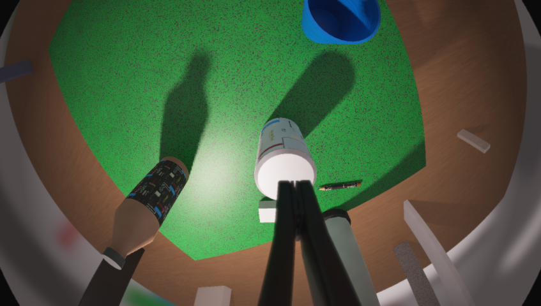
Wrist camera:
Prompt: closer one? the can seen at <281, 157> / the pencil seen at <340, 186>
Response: Looks like the can.

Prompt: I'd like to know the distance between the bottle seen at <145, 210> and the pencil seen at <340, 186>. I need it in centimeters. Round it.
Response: About 33 centimeters apart.

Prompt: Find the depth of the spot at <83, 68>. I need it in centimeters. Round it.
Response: 22 centimeters or so.

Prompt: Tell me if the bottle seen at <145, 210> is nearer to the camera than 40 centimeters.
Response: Yes

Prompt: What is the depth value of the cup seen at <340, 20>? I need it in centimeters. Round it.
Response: The camera is 20 centimeters from the cup seen at <340, 20>.

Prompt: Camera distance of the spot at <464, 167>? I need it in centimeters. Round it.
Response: 127 centimeters from the camera.

